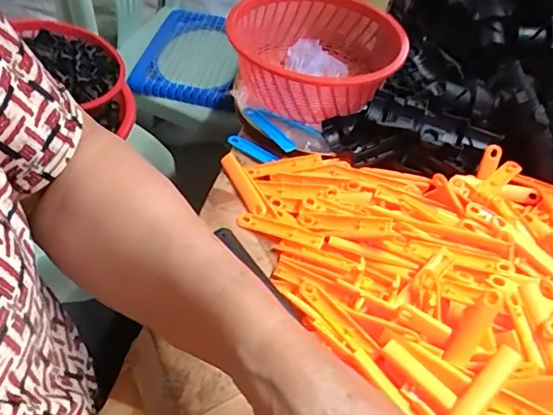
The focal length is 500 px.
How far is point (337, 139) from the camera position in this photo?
506 mm

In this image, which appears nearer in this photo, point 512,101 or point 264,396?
point 264,396

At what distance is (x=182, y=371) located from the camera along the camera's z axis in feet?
1.12

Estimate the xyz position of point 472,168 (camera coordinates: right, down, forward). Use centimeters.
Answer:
(18.4, -3.8, 47.7)

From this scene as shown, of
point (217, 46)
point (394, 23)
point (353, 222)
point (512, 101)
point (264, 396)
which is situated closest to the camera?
point (264, 396)

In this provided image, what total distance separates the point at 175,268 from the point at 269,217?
0.17m

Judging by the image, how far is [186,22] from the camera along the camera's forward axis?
1173mm

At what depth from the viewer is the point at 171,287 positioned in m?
0.27

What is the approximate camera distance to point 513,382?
0.33m

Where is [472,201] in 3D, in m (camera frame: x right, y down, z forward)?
(0.167, -0.005, 0.437)

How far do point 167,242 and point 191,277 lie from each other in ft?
0.09

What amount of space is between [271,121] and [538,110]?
0.24 m

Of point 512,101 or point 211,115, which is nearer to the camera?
point 512,101

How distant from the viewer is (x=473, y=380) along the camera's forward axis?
1.057 ft

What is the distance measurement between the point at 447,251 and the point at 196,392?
21.6 centimetres

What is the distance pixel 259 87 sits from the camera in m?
0.50

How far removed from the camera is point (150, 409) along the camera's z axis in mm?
323

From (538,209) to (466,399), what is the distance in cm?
19.9

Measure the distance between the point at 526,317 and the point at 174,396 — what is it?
244 millimetres

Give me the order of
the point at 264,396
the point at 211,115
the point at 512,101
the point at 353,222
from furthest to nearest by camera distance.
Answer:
the point at 211,115
the point at 512,101
the point at 353,222
the point at 264,396

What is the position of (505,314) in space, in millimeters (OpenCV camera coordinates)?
(159, 74, 361)

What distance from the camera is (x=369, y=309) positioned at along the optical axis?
36.8cm

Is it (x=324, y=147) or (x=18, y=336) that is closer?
(x=18, y=336)
